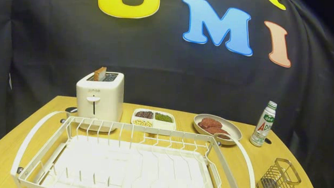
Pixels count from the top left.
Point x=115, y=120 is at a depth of 48.9 cm.
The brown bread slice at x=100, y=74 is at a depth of 52.5 cm.
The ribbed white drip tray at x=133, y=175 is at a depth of 32.9 cm.
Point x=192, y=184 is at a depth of 34.2 cm.
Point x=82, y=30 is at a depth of 69.6 cm.
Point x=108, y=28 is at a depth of 71.9 cm.
